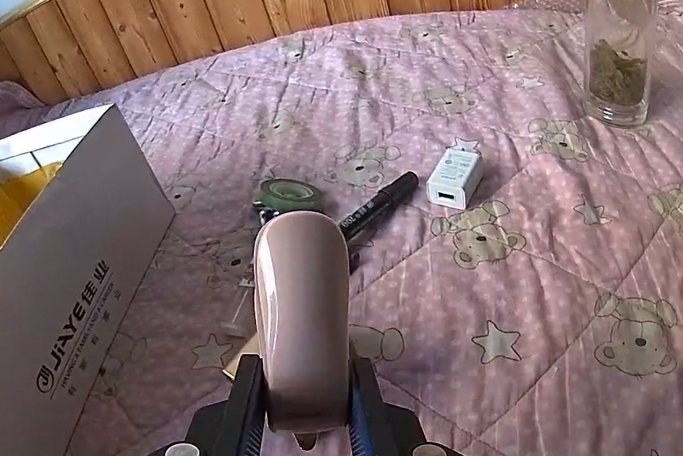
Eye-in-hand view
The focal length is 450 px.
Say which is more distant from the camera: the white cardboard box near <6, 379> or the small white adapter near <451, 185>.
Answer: The small white adapter
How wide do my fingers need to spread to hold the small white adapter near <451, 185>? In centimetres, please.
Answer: 3.2 centimetres
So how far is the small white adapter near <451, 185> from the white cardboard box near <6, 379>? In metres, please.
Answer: 0.312 metres
